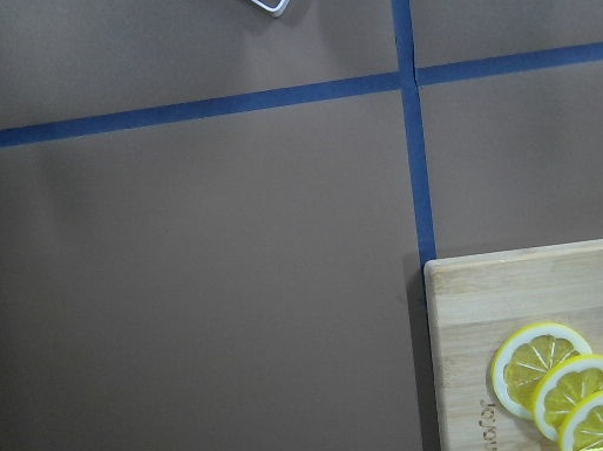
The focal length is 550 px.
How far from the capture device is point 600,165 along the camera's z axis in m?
0.315

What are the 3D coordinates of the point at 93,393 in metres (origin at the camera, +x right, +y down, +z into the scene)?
(-0.129, 0.104, 0.339)

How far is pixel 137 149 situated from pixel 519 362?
0.829 ft

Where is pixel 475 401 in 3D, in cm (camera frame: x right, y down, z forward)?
(10.3, 10.4, 32.1)

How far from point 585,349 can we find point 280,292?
179 millimetres

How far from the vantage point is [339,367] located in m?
0.334

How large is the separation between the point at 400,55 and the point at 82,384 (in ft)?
0.903

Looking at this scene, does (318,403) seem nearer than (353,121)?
No

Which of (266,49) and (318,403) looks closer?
(266,49)

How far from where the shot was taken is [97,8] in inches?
12.10

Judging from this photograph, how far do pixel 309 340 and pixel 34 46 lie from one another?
23.4cm

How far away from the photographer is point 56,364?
0.337m

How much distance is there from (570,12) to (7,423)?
1.366 feet

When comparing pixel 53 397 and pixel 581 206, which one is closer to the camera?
pixel 581 206

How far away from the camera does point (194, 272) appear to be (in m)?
0.328

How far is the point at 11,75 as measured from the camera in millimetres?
313

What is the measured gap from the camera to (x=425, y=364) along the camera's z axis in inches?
13.09

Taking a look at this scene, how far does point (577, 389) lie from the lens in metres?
0.311

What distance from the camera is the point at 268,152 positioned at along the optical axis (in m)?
0.317

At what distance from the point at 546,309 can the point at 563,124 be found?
0.350 ft

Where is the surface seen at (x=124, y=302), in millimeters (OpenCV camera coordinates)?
(-107, 47, 331)
